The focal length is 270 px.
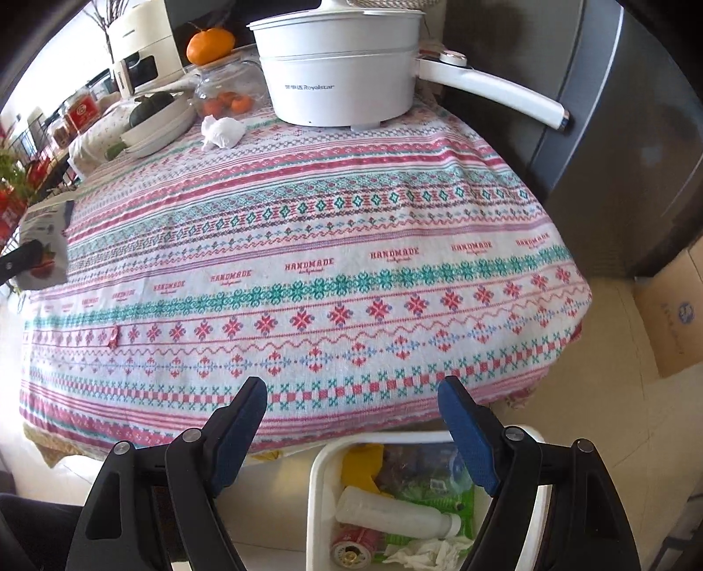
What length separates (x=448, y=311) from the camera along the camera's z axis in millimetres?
192

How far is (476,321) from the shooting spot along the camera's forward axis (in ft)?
0.609

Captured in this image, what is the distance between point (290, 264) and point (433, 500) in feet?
1.125

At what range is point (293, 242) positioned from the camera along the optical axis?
0.749ft

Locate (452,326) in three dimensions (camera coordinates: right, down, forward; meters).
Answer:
(0.072, 0.012, 0.187)

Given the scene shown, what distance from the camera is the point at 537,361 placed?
6.82 inches

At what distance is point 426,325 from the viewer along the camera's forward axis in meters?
0.189

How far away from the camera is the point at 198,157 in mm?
309

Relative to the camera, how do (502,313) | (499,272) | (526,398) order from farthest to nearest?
(526,398), (499,272), (502,313)

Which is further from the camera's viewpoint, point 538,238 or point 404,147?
point 404,147

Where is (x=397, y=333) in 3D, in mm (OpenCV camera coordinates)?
(31, 17, 188)

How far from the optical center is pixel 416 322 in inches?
7.49

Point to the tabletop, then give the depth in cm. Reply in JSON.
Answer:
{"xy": [351, 246], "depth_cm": 22.2}

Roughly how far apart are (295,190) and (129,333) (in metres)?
0.222

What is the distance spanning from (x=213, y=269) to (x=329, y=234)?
11.0 centimetres

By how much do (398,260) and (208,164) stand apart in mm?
300

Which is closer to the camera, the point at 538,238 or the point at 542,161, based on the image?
the point at 538,238

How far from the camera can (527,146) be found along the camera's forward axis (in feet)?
1.033
